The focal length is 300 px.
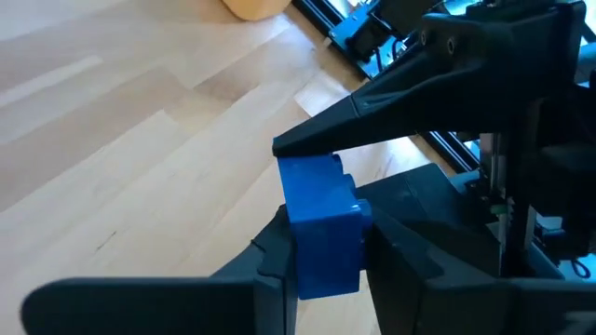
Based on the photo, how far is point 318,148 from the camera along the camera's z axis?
11.3cm

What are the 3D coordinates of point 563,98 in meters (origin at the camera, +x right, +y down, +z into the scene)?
(0.082, -0.023, 0.093)

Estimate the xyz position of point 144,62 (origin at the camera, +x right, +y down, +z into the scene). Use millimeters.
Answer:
(-194, -134, 373)

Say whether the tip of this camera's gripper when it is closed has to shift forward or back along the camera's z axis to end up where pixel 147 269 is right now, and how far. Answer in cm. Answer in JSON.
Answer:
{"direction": "forward", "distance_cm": 17.7}

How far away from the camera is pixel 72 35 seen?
340 millimetres

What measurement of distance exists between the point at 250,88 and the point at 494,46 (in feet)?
1.275

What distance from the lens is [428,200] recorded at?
5.44 inches

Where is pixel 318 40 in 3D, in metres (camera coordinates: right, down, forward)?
(0.033, -0.251, 0.579)

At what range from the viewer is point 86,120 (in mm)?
312

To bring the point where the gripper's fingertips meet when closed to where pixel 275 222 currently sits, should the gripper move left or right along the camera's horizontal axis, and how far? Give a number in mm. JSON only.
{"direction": "left", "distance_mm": 18}

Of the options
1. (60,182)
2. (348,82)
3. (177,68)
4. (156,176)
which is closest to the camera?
(60,182)

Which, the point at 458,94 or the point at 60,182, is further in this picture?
the point at 60,182

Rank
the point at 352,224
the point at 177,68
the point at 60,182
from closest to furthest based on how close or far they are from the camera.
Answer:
the point at 352,224 → the point at 60,182 → the point at 177,68

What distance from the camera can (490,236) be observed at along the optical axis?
119mm

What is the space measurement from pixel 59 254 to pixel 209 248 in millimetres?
130

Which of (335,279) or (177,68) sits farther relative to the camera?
(177,68)

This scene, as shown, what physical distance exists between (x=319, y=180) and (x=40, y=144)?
31.3 centimetres

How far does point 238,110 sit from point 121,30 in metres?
0.173

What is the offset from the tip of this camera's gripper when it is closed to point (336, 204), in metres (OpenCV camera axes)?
(0.000, -0.009, -0.021)

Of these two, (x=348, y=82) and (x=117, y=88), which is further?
(x=348, y=82)

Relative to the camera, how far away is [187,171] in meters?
0.345

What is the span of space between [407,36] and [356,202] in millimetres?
506

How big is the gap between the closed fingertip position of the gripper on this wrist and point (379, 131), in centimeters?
3.8

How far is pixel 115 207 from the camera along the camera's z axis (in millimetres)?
294

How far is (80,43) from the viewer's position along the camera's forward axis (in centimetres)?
34.2

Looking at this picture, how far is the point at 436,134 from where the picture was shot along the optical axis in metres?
0.626

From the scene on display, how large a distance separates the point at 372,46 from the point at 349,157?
23.1cm
